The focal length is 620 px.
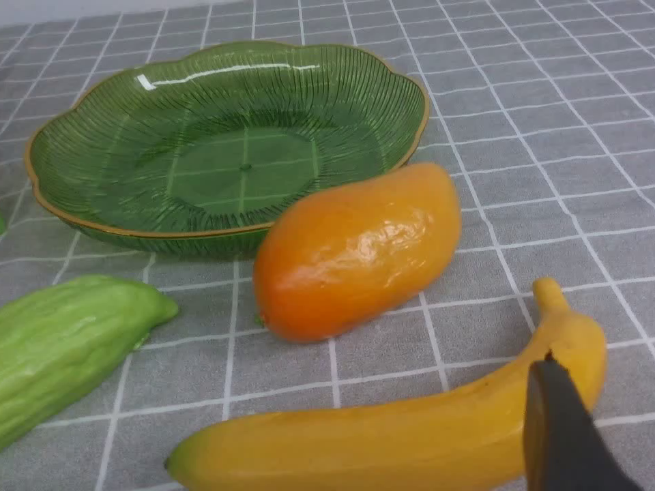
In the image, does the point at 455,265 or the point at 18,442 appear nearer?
the point at 18,442

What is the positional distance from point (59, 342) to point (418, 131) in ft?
0.744

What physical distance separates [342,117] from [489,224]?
0.155 metres

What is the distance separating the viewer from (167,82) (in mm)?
471

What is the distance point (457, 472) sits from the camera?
0.682 ft

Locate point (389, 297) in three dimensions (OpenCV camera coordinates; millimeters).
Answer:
(28, 24, 279)

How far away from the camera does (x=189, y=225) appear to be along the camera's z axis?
37.9 cm

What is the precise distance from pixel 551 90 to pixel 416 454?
13.66 inches

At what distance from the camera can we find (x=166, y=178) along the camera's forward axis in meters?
0.425

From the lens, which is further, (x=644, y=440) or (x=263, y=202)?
(x=263, y=202)

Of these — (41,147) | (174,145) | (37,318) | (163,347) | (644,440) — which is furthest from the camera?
(174,145)

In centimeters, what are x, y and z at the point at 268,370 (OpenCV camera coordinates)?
(-2.7, 5.8, 28.7)

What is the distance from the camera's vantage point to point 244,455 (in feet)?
0.696

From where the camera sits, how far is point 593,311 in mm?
290

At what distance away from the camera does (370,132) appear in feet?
1.415

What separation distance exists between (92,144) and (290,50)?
15.8 centimetres

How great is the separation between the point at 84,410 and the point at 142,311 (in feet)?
0.160

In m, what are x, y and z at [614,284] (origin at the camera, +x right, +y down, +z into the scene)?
(0.144, 0.019, 0.302)

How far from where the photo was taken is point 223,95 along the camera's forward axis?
47.8 cm

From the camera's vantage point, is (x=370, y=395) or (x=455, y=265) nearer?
(x=370, y=395)

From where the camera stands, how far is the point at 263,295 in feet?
0.890

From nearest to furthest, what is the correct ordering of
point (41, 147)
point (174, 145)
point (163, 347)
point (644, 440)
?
point (644, 440) → point (163, 347) → point (41, 147) → point (174, 145)
